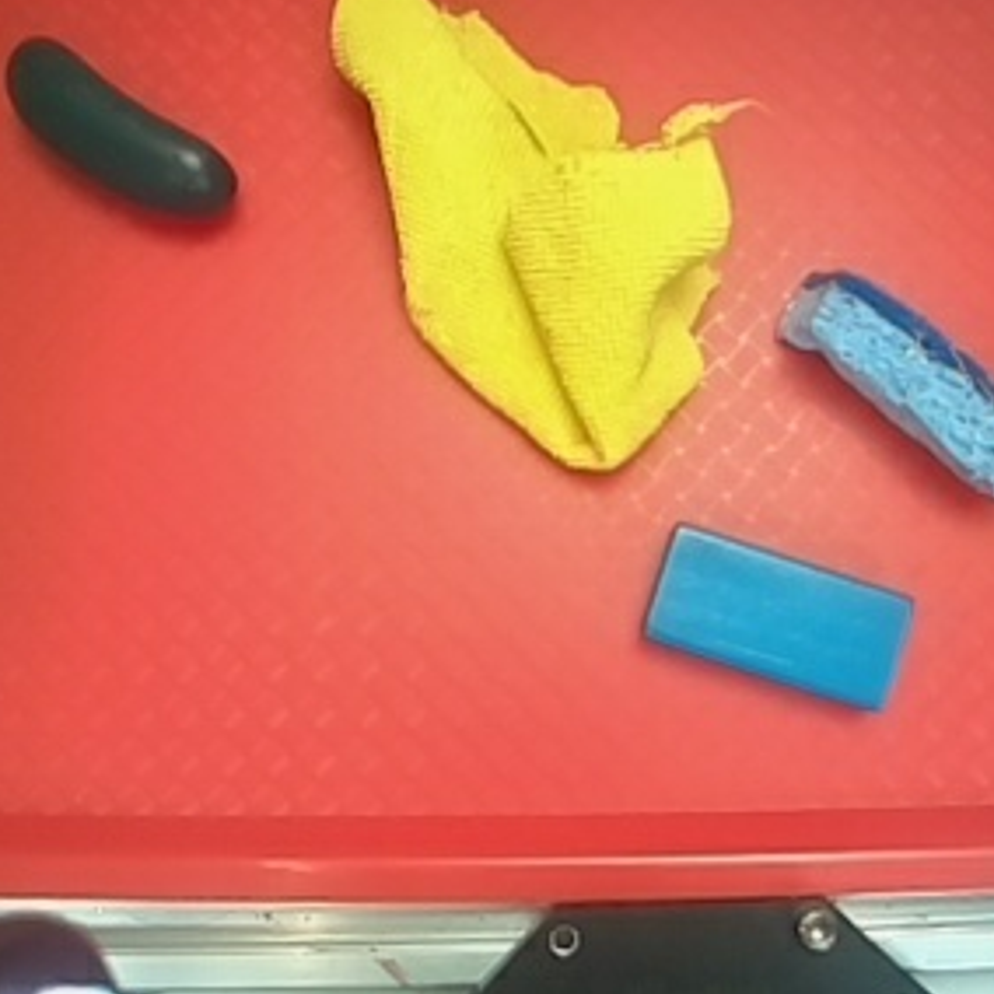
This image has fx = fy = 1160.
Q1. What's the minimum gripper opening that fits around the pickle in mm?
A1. 22 millimeters

